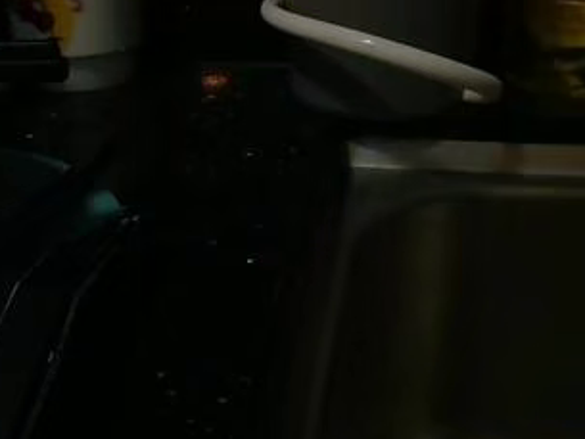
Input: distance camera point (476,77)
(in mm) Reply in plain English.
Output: Along the camera's viewing axis, point (476,77) is 376 millimetres out.
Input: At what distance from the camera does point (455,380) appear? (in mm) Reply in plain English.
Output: The estimated depth of point (455,380) from the camera is 442 millimetres.
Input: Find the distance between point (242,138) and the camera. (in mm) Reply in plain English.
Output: By my estimate, point (242,138) is 404 millimetres from the camera.
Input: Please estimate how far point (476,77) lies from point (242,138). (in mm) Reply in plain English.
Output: Taking depth into account, point (476,77) and point (242,138) are 124 millimetres apart.
